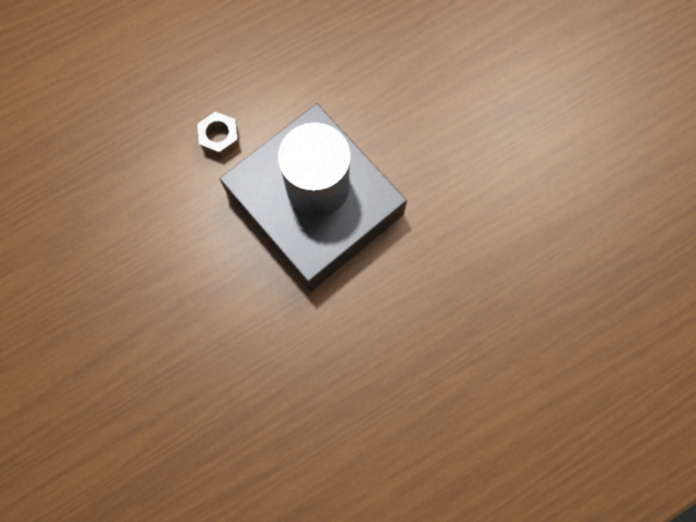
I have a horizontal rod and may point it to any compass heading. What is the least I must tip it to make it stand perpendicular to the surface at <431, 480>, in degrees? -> 90
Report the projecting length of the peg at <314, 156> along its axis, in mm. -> 37
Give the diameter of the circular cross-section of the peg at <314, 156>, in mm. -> 31
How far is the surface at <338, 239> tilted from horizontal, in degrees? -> 0
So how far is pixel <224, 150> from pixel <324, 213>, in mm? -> 69
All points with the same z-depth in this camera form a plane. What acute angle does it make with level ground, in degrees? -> 15
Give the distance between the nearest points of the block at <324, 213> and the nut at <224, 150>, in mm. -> 16
